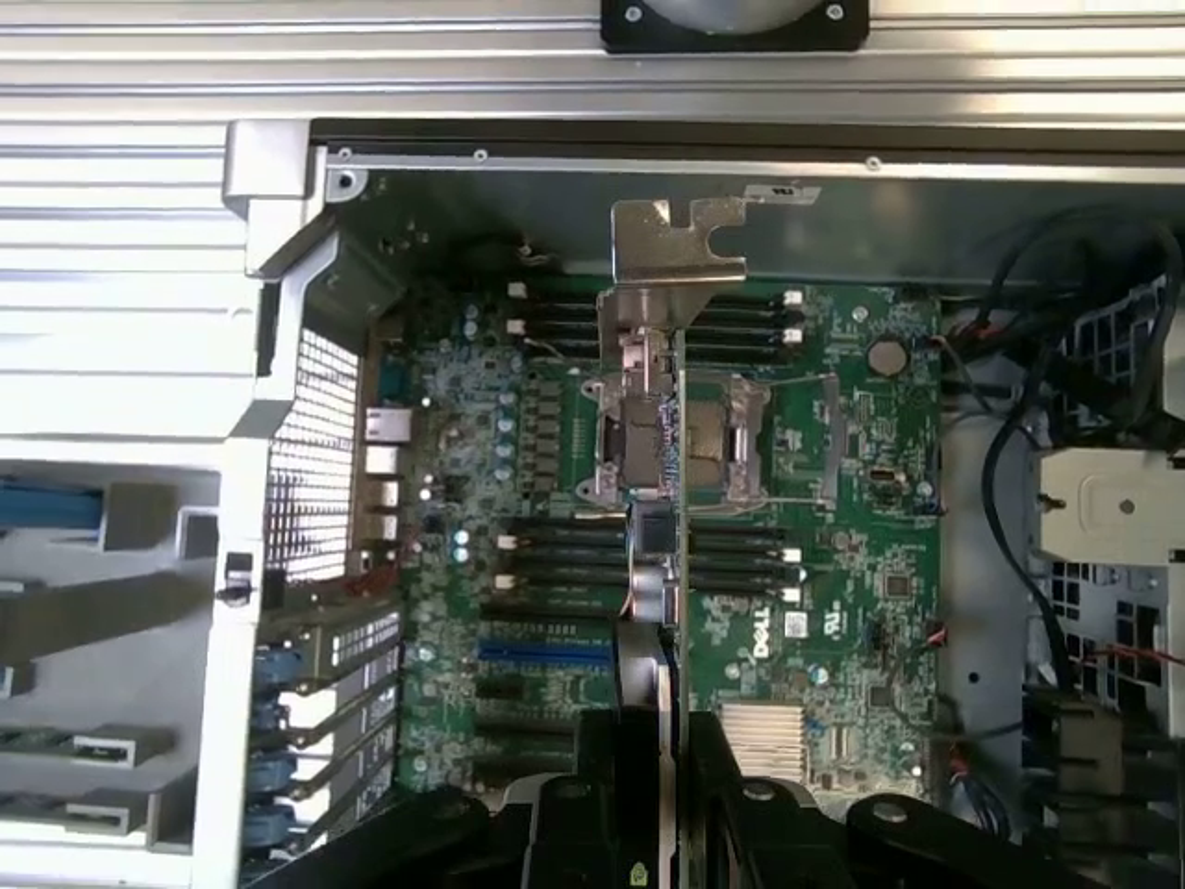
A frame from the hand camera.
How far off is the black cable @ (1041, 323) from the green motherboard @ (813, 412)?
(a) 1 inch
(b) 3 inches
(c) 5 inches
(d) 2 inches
c
